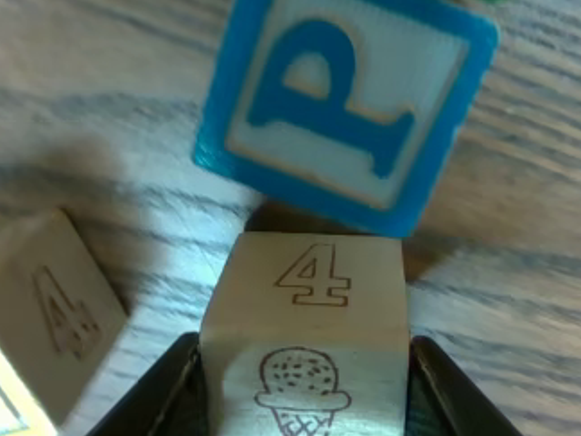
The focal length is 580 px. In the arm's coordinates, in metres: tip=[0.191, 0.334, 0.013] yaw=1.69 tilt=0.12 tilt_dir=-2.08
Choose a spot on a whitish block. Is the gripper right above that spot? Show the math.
Whitish block: pixel (303, 347)
Going straight down, the gripper lands at: (303, 369)
Gap right in the image ≈ 0.000 m
Gap up in the image ≈ 0.010 m
Image right, in the arm's axes = (cos(yaw), sin(yaw)) = (cos(1.69), sin(1.69)) = (-0.119, 0.993)
Image up, in the arm's axes = (-sin(yaw), cos(yaw)) = (-0.993, -0.119)
Move = gap right · image right + gap up · image up = 0.000 · (-0.119, 0.993) + 0.010 · (-0.993, -0.119) = (-0.010, -0.001) m
Goal = tip + move = (0.191, 0.334) + (-0.010, -0.001) = (0.181, 0.333) m
Distance to move = √((-0.010)² + (-0.001)²) = 0.010 m
Lined up (within 0.02 m)? 0.010 < 0.02, so yes
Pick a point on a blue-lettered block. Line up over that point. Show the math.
Blue-lettered block: pixel (355, 58)
Going straight down, the gripper lands at: (303, 369)
Gap right in the image ≈ 0.006 m
Gap up in the image ≈ 0.053 m
Image right, in the arm's axes = (cos(yaw), sin(yaw)) = (cos(1.69), sin(1.69)) = (-0.119, 0.993)
Image up, in the arm's axes = (-sin(yaw), cos(yaw)) = (-0.993, -0.119)
Move = gap right · image right + gap up · image up = 0.006 · (-0.119, 0.993) + 0.053 · (-0.993, -0.119) = (-0.053, 0.000) m
Goal = tip + move = (0.191, 0.334) + (-0.053, 0.000) = (0.138, 0.334) m
Distance to move = √((-0.053)² + 0.000²) = 0.053 m
Lined up before moving (within 0.02 m)? 0.053 ≥ 0.02, so no
